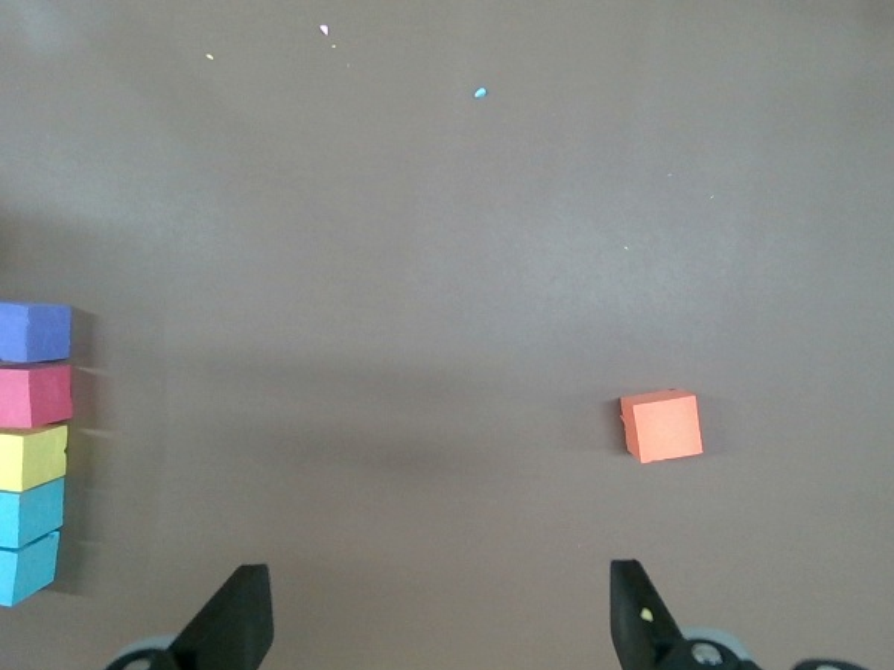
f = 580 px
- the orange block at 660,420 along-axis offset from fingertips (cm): 39
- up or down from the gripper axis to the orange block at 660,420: down
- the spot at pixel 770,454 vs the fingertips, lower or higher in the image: higher
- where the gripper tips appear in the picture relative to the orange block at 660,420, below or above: below
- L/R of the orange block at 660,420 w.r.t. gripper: right
